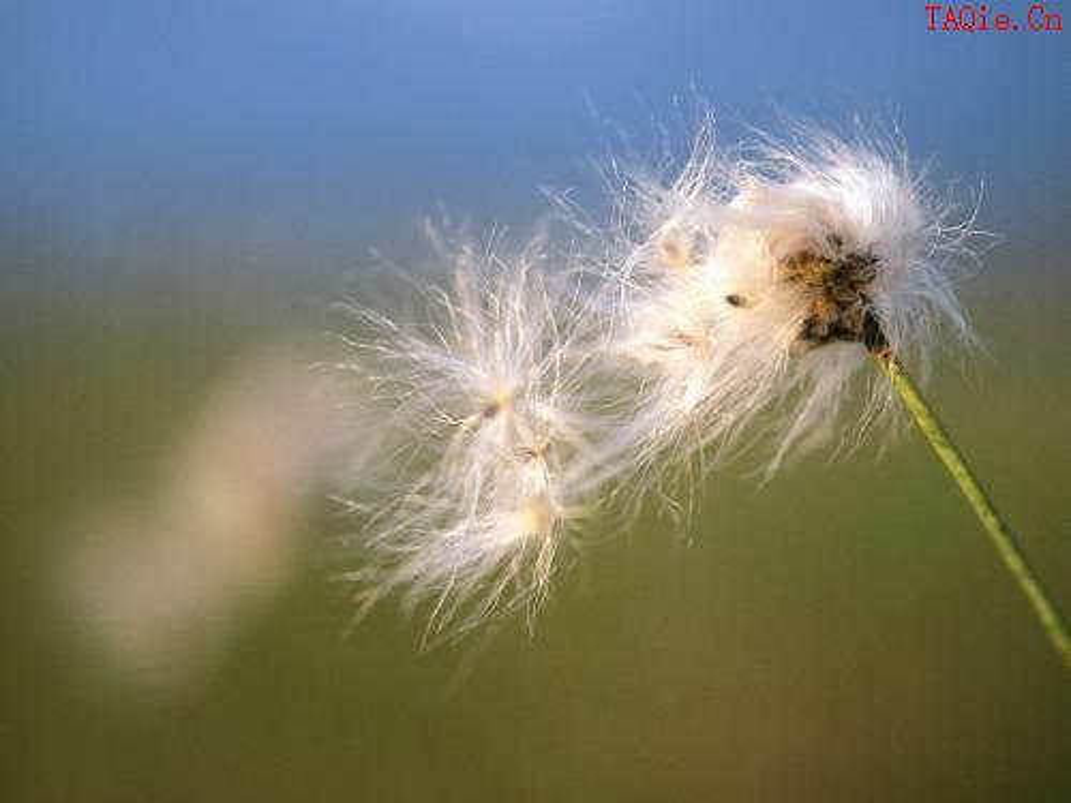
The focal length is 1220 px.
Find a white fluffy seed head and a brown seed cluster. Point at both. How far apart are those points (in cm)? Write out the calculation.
White fluffy seed head: pixel (476, 440), depth ≈ 12.3 cm
Brown seed cluster: pixel (834, 294), depth ≈ 10.6 cm
Difference in the image plane ≈ 3.4 cm
Depth difference = 12.3 − 10.6 = 1.7 cm
Straight-line distance = √(difference in the image plane² + depth difference²) = √(3.4² + 1.7²) = 3.8 cm
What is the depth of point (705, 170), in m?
0.12
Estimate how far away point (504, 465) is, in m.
0.12
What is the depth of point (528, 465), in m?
0.12
